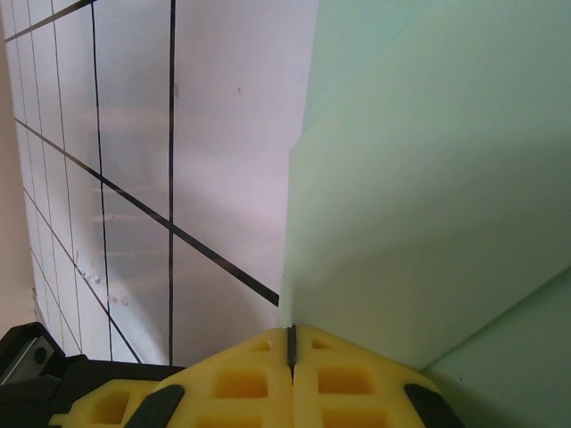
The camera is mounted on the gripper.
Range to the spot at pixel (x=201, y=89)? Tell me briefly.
The spot at pixel (x=201, y=89) sits 120 mm from the camera.
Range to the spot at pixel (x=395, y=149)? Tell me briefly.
The spot at pixel (x=395, y=149) sits 68 mm from the camera.
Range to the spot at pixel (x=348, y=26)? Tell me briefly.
The spot at pixel (x=348, y=26) sits 74 mm from the camera.
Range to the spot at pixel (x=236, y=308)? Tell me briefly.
The spot at pixel (x=236, y=308) sits 121 mm from the camera.
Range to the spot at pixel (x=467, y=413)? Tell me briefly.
The spot at pixel (x=467, y=413) sits 65 mm from the camera.
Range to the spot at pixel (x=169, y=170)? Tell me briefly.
The spot at pixel (x=169, y=170) sits 146 mm from the camera.
